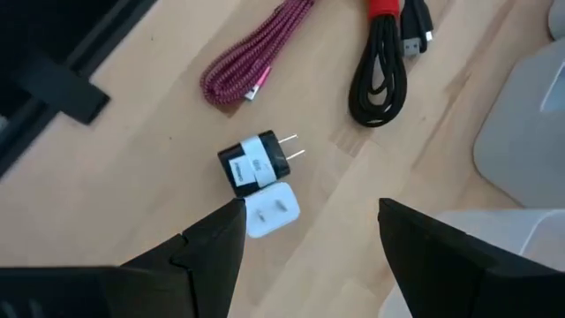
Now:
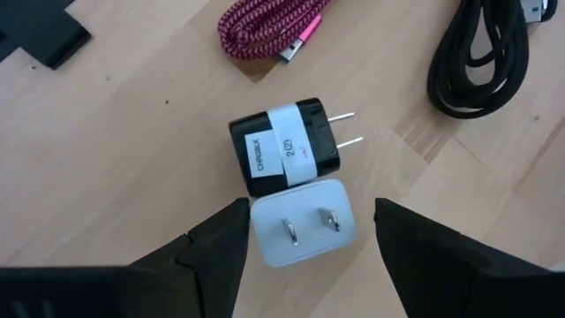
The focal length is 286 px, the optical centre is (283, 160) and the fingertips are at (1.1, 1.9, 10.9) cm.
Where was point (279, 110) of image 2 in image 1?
[248, 141]
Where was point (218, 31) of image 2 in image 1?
[201, 87]
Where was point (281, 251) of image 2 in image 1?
[258, 228]
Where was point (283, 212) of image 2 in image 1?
[257, 205]
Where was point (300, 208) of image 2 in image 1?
[266, 201]
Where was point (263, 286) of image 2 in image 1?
[249, 251]
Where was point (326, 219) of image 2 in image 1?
[280, 205]
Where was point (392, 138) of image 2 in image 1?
[327, 145]
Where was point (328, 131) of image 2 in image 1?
[280, 150]
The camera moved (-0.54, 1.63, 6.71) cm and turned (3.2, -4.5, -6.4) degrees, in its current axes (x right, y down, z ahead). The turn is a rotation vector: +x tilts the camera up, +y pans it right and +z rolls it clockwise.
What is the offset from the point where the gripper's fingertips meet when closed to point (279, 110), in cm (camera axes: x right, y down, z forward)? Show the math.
Same point in image 1: (248, 141)
Lens distortion: small
Without the rotation = (248, 141) rotated by (-3.2, 4.5, 6.4) degrees = (272, 155)
Disparity in y = 155 - 110 = 45 px
Pixels from centre = 155 - 160 = -5 px
Depth = (focal length * move down - pixels from centre * move ahead) / disparity = (286 * 1.63 - (-5) * 6.71) / 45 = (466.18 - (-33.55)) / 45 = 499.73 / 45 = 11.1 cm
Right of the camera = (x - centre x) * depth / focal length = (279 - 283) * 11.1 / 286 = -0.2 cm
Down from the camera = (y - centre y) * depth / focal length = (110 - 160) * 11.1 / 286 = -1.9 cm
From the fingertips = (right, down, depth) - fingertips = (-0.2, -1.9, 11.1) - (1.1, 1.9, 10.9) = (-1.3, -3.8, 0.2) cm
Is that point where the fingertips would close? no
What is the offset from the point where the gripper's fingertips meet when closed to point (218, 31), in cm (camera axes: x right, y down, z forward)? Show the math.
Same point in image 1: (201, 87)
Lens distortion: small
Without the rotation = (201, 87) rotated by (-3.2, 4.5, 6.4) degrees = (233, 98)
Disparity in y = 98 - 31 = 67 px
Pixels from centre = 98 - 160 = -62 px
Depth = (focal length * move down - pixels from centre * move ahead) / disparity = (286 * 1.63 - (-62) * 6.71) / 67 = (466.18 - (-416.02)) / 67 = 882.2 / 67 = 13.2 cm
Right of the camera = (x - centre x) * depth / focal length = (218 - 283) * 13.2 / 286 = -3.0 cm
Down from the camera = (y - centre y) * depth / focal length = (31 - 160) * 13.2 / 286 = -6.0 cm
From the fingertips = (right, down, depth) - fingertips = (-3.0, -6.0, 13.2) - (1.1, 1.9, 10.9) = (-4.1, -7.9, 2.3) cm
Is that point where the fingertips would close? no
